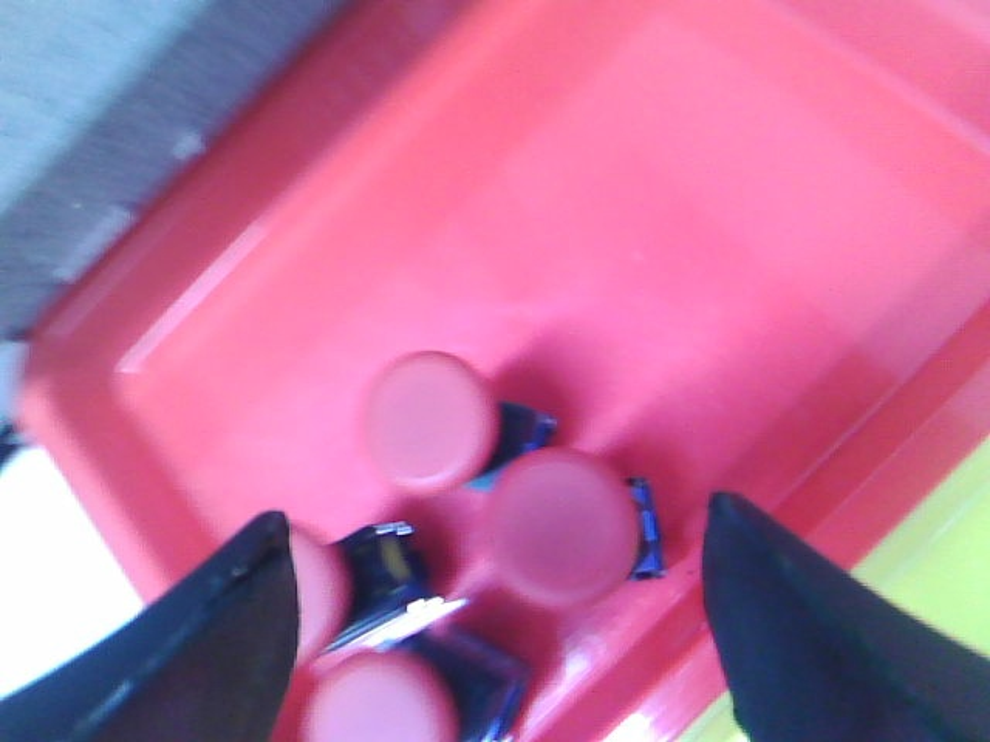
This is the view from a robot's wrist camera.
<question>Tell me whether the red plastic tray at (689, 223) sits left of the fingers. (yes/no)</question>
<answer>no</answer>
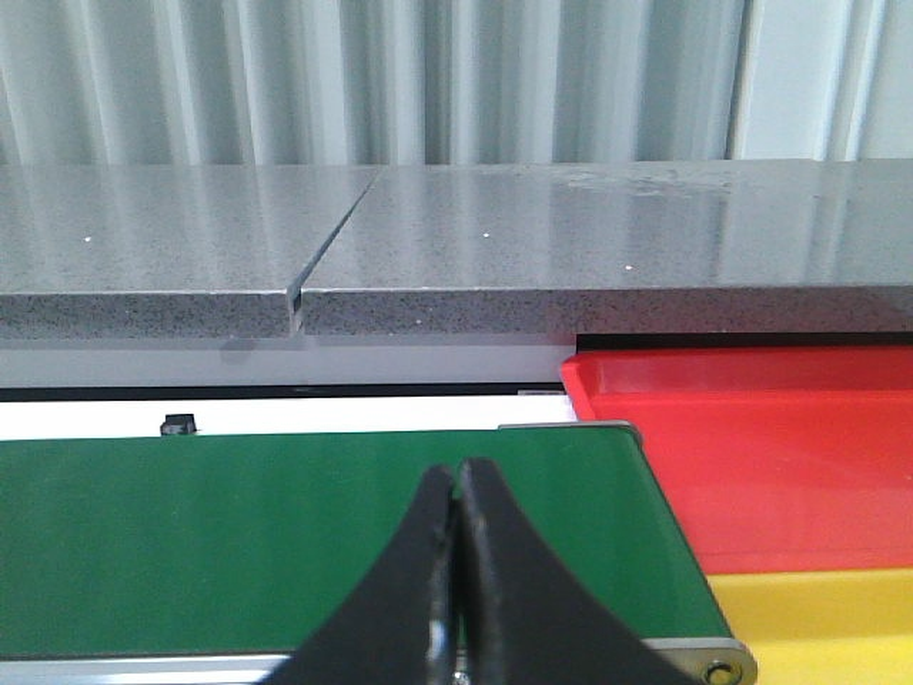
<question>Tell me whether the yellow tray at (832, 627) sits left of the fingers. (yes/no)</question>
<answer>no</answer>
